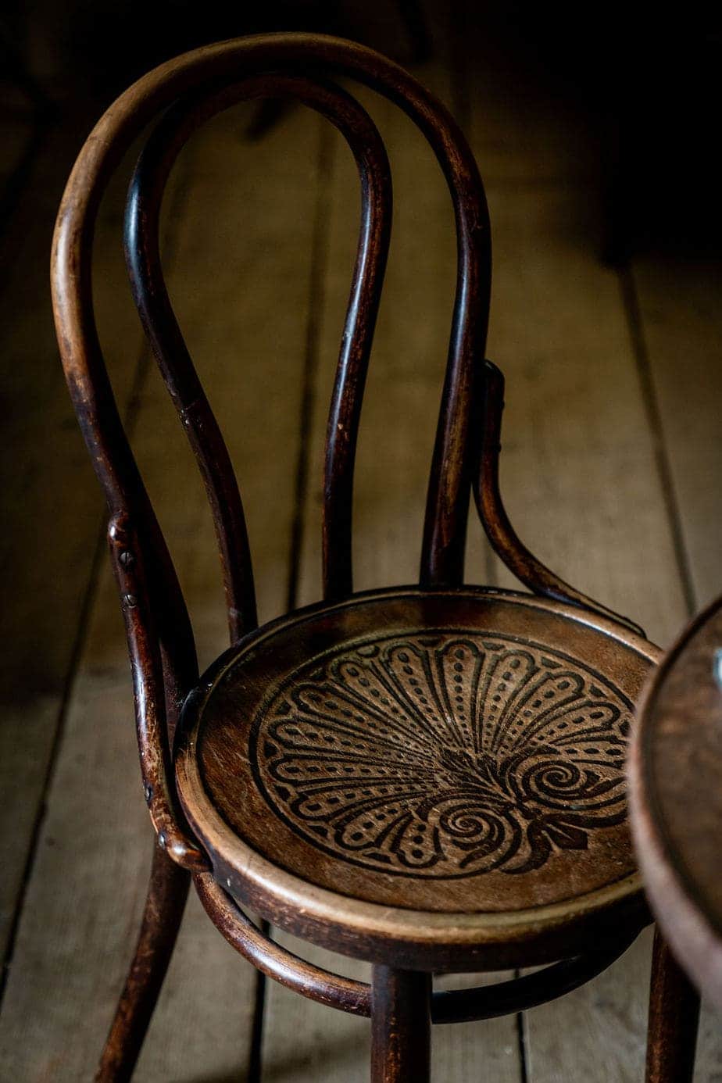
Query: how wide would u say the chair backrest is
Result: About 0.35 m
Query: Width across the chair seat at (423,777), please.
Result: About 0.35 m
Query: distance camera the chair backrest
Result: About 1.45 m
